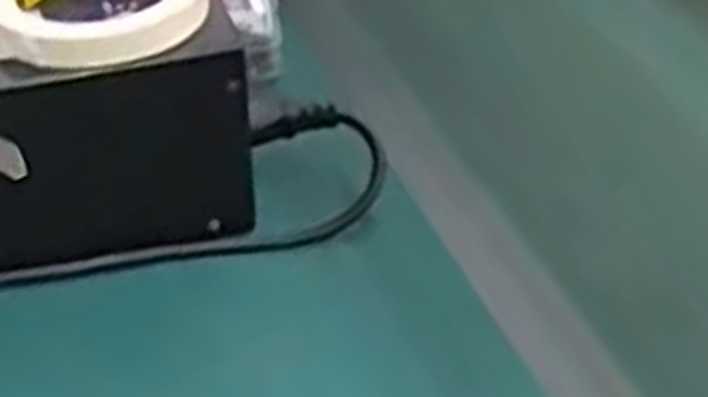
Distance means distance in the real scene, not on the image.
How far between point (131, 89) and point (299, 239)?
11.3 cm

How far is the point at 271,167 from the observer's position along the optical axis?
65.5 centimetres

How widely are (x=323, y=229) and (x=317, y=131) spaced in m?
0.056

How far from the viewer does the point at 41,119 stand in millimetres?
575

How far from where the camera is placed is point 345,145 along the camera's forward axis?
65.8cm

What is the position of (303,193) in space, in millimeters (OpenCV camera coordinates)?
(-24, -2, 645)

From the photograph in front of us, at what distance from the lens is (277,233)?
63.8cm

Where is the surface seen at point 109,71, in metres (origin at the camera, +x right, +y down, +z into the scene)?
(-0.107, -0.056, 0.574)

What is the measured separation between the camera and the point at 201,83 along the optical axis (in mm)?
591

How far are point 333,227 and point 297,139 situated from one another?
54mm

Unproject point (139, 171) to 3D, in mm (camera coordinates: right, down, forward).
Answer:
(-99, -12, 608)

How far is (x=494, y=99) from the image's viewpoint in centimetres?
78.8

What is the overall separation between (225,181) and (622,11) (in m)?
0.319

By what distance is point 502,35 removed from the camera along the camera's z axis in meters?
0.835

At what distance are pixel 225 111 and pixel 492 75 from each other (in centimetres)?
24.9

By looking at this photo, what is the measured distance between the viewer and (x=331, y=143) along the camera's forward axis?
660mm

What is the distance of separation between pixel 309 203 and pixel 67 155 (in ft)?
0.401

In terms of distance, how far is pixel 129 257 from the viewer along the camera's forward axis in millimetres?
622
